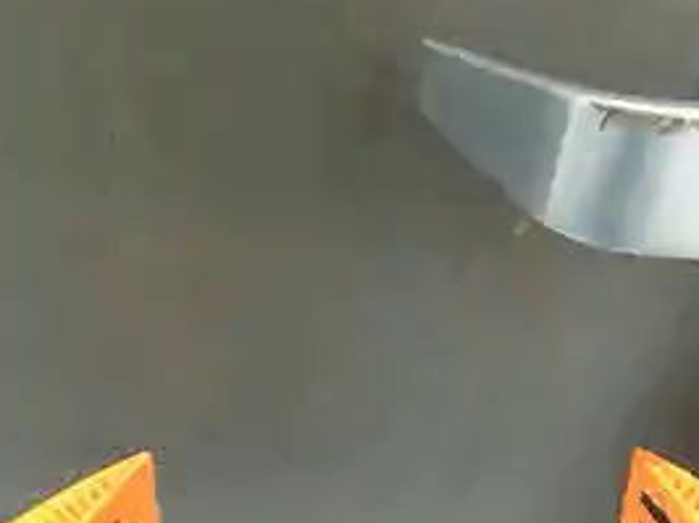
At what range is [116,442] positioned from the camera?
0.240m

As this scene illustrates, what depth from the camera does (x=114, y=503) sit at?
15.8 cm

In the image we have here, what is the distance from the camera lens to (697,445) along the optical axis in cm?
24.0

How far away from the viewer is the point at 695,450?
245 mm
